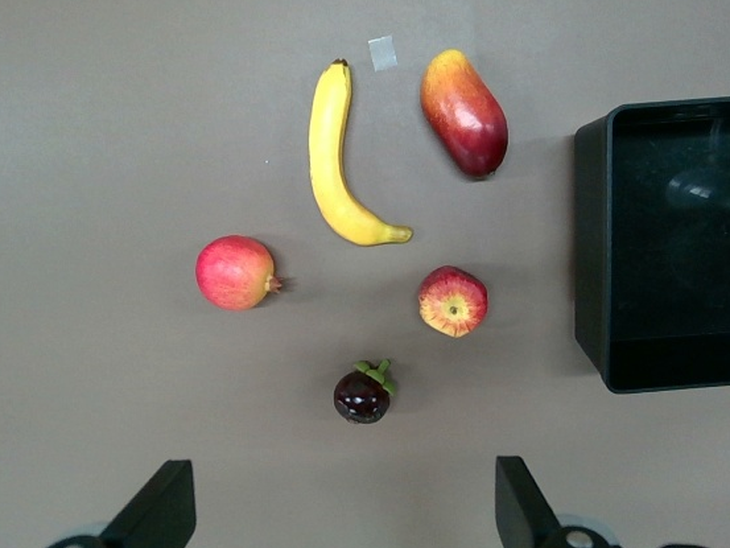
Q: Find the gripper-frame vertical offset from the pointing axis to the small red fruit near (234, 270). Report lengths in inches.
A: up by 1.5 in
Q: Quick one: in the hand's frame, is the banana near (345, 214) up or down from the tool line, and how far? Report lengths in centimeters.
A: up by 9.4 cm
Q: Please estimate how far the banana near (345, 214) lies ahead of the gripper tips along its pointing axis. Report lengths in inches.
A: 14.8 in
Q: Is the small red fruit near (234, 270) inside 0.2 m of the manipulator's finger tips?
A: no
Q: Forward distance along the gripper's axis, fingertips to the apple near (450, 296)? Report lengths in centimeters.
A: 34.4 cm
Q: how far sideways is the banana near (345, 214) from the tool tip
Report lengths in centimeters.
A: left by 2.7 cm
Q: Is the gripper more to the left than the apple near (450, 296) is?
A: yes
